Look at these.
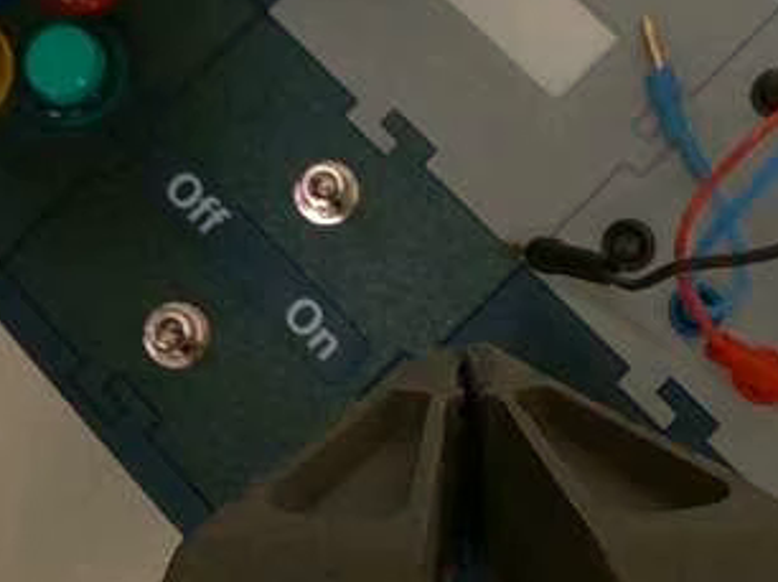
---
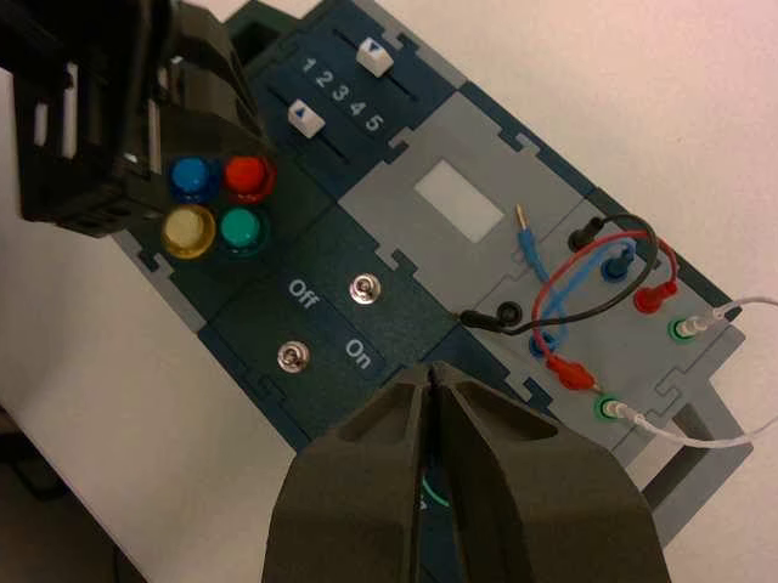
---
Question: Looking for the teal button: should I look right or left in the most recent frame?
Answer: Left.

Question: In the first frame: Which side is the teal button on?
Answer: Left.

